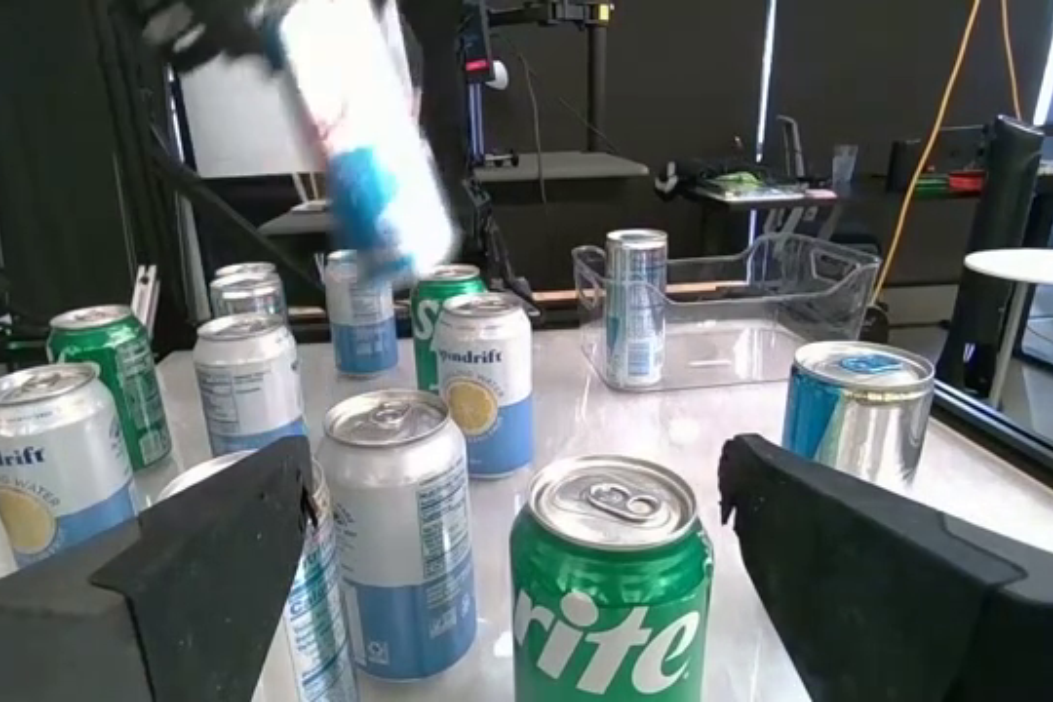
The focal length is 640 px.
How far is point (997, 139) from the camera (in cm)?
211.2
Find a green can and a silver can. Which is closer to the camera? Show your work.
Green can: pixel (609, 537), depth ≈ 18.4 cm
Silver can: pixel (244, 350), depth ≈ 38.8 cm
Depths: 18.4 < 38.8
Closer to the camera: green can
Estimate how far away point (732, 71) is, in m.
3.15
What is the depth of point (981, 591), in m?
0.06
